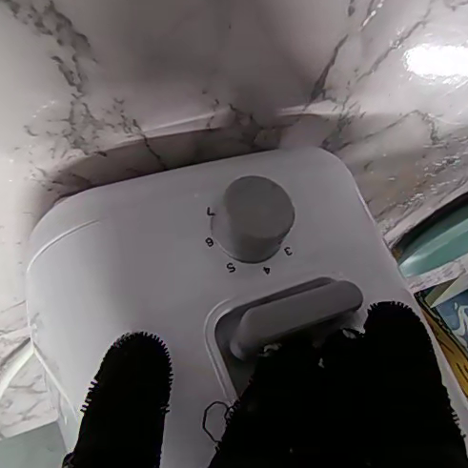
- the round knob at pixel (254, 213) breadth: 2.3cm
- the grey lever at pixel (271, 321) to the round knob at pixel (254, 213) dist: 3.4cm
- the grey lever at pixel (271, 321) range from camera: 16.2cm
